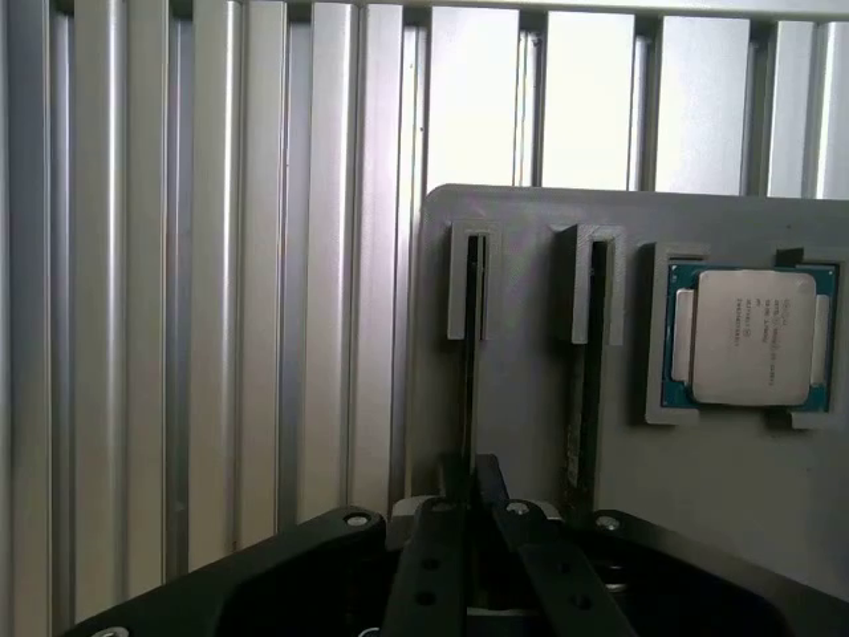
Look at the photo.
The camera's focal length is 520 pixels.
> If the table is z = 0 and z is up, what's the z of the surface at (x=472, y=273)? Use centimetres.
2.6
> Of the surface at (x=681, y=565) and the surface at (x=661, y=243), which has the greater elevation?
surface at (x=681, y=565)
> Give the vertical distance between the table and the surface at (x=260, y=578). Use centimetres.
9.7
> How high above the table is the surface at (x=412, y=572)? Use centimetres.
9.8
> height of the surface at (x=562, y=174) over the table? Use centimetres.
0.0
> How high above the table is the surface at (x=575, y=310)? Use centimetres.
3.0
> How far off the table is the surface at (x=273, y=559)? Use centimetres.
9.3
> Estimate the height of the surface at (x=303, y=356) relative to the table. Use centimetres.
0.0
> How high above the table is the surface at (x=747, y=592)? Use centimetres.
10.3
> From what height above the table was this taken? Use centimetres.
18.1
